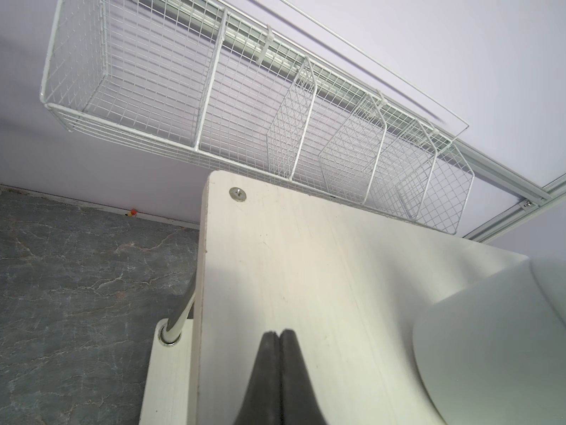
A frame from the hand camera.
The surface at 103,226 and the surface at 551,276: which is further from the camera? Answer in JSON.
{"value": "surface at 103,226"}
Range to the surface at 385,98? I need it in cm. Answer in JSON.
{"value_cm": 37.3}
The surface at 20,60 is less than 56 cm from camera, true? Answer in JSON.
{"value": true}
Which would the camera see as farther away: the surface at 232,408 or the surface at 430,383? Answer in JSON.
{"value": "surface at 430,383"}
